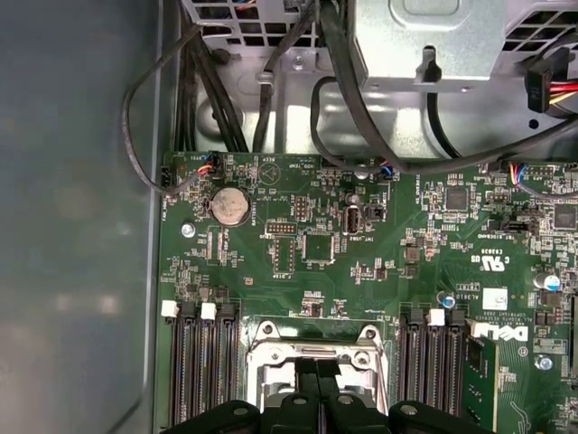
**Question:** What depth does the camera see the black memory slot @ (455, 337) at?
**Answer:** 0.185m.

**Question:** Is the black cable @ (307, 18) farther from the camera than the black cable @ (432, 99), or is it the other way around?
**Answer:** The black cable @ (432, 99).

